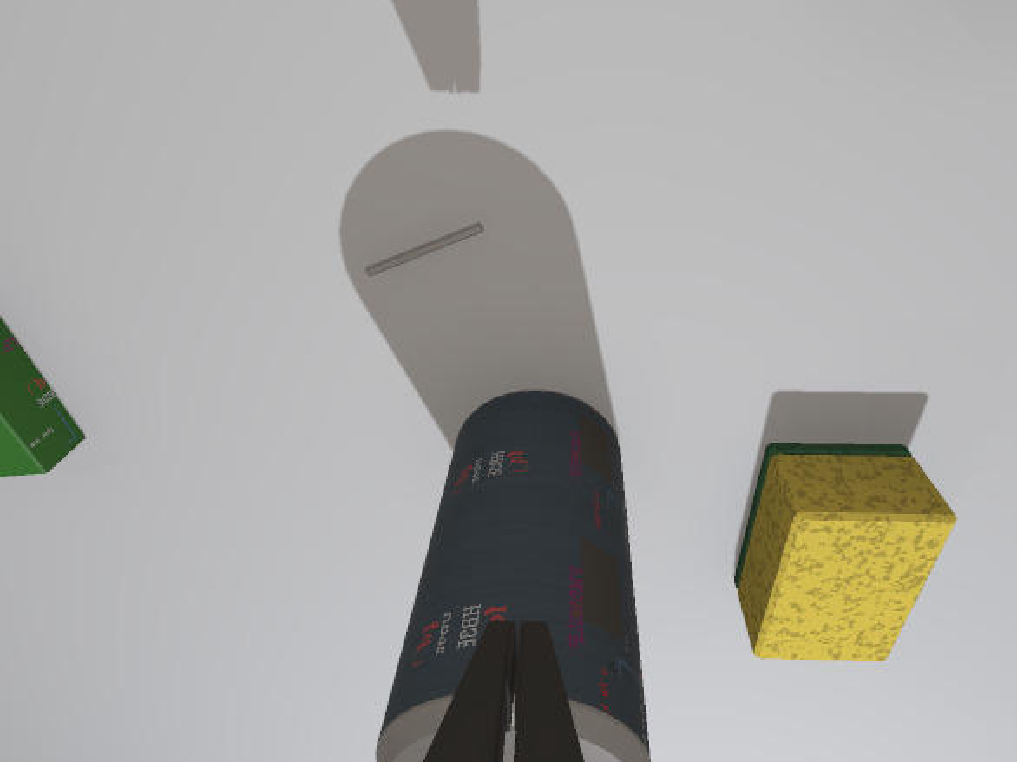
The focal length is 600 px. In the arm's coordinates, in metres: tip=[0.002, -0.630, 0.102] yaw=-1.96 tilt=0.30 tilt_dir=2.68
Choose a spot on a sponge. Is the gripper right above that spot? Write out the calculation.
Sponge: pixel (837, 549)
Spot straight below the gripper: (543, 350)
Gap right in the picture ≈ 0.107 m
Gap up in the picture ≈ -0.055 m
Picture right, in the arm's axes = (cos(yaw), sin(yaw)) = (cos(-1.96), sin(-1.96)) = (-0.379, -0.925)
Picture up, in the arm's axes = (-sin(yaw), cos(yaw)) = (0.925, -0.379)
Move = gap right × picture right + gap up × picture up = 0.107 × (-0.379, -0.925) + (-0.055) × (0.925, -0.379) = (-0.091, -0.078) m
Goal = tip + move = (0.002, -0.630) + (-0.091, -0.078) = (-0.089, -0.708) m
Length of the move = √((-0.091)² + (-0.078)²) = 0.120 m
Lined up (within 0.02 m)? 0.120 ≥ 0.02, so no
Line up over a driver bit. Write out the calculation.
Driver bit: pixel (424, 249)
Spot straight below the gripper: (543, 350)
Gap right in the picture ≈ -0.039 m
Gap up in the picture ≈ 0.039 m
Picture right, in the arm's axes = (cos(yaw), sin(yaw)) = (cos(-1.96), sin(-1.96)) = (-0.379, -0.925)
Picture up, in the arm's axes = (-sin(yaw), cos(yaw)) = (0.925, -0.379)
Move = gap right × picture right + gap up × picture up = -0.039 × (-0.379, -0.925) + 0.039 × (0.925, -0.379) = (0.051, 0.021) m
Goal = tip + move = (0.002, -0.630) + (0.051, 0.021) = (0.053, -0.609) m
Length of the move = √(0.051² + 0.021²) = 0.055 m
Lined up before moving (within 0.02 m)? 0.055 ≥ 0.02, so no
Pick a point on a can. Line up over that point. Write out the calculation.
Can: pixel (528, 563)
Spot straight below the gripper: (543, 350)
Gap right in the picture ≈ 0.001 m
Gap up in the picture ≈ -0.015 m
Picture right, in the arm's axes = (cos(yaw), sin(yaw)) = (cos(-1.96), sin(-1.96)) = (-0.379, -0.925)
Picture up, in the arm's axes = (-sin(yaw), cos(yaw)) = (0.925, -0.379)
Move = gap right × picture right + gap up × picture up = 0.001 × (-0.379, -0.925) + (-0.015) × (0.925, -0.379) = (-0.014, 0.005) m
Goal = tip + move = (0.002, -0.630) + (-0.014, 0.005) = (-0.012, -0.625) m
Length of the move = √((-0.014)² + 0.005²) = 0.015 m
Lined up before moving (within 0.02 m)? 0.015 < 0.02, so yes
